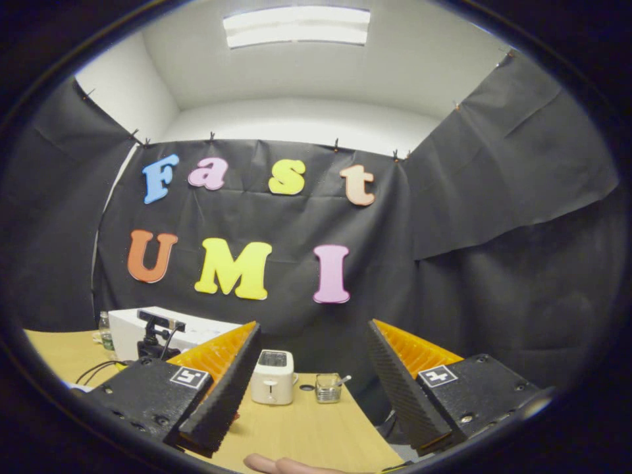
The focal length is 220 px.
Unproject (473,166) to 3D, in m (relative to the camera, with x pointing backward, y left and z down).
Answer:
(-0.628, -0.635, -0.322)

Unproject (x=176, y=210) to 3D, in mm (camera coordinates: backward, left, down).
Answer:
(-956, 751, -170)

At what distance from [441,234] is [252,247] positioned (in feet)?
2.91

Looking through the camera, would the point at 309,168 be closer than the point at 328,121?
Yes

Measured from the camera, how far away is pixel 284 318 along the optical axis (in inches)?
34.75

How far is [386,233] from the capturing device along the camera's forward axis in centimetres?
107.7

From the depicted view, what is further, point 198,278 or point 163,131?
point 163,131

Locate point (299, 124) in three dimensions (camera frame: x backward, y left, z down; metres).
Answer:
(-1.665, 0.140, -1.168)

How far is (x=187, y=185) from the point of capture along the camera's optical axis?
3.357 feet

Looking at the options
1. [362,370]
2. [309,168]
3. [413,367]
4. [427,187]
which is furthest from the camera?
[309,168]

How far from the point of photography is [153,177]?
0.99 m

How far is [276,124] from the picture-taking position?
1644 mm

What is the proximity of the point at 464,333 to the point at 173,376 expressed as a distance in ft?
2.90

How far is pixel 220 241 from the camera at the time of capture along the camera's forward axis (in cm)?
97.1

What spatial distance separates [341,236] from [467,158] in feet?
2.44

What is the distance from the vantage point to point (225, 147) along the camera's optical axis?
1123 mm

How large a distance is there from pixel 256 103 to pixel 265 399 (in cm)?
261.6

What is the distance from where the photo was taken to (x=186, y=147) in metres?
1.08

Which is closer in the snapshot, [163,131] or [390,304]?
[390,304]

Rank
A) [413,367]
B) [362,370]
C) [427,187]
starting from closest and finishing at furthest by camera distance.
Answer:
[413,367], [362,370], [427,187]

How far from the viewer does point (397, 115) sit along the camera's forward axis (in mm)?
1920

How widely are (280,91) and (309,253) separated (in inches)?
84.05

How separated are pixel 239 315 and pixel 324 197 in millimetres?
808
